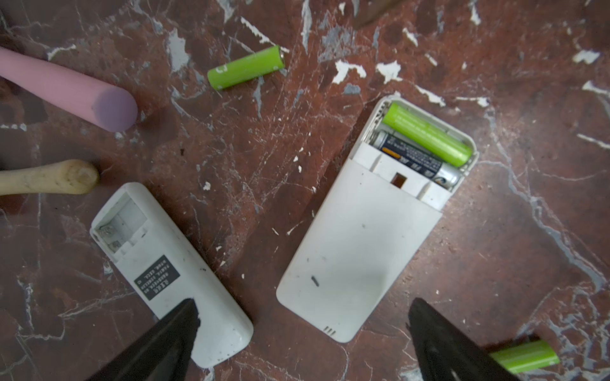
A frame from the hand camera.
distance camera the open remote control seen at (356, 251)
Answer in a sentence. The distance between the camera and the open remote control seen at (356, 251) comes out to 11.5 centimetres.
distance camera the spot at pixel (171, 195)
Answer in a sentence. The distance between the camera and the spot at pixel (171, 195) comes out to 15.2 centimetres.
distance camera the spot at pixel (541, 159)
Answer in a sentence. The distance between the camera and the spot at pixel (541, 159) comes out to 10.5 centimetres.
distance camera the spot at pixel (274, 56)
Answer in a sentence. The distance between the camera and the spot at pixel (274, 56) comes out to 11.1 centimetres.
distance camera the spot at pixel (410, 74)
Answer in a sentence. The distance between the camera and the spot at pixel (410, 74) comes out to 10.9 centimetres.
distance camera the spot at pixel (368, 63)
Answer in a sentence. The distance between the camera and the spot at pixel (368, 63) comes out to 11.1 centimetres.
